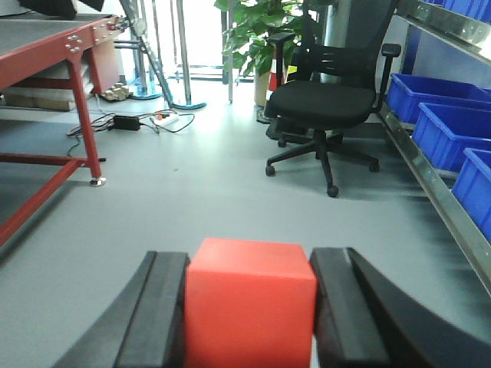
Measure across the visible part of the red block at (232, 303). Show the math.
True size ≈ 3.1 cm
Edges: (185, 302), (313, 306)
Apparent size = √((313 − 185)² + (306 − 302)²) = 128 px
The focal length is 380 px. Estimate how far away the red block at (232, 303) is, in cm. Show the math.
Depth = focal length × true size / apparent size = 380 × 3.1 / 128 = 9.2 cm
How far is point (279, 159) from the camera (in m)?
2.048
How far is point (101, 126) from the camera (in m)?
2.586
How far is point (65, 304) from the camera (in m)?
1.307
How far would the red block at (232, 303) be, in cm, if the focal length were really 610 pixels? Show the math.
Depth = focal length × true size / apparent size = 610 × 3.1 / 128 = 14.8 cm
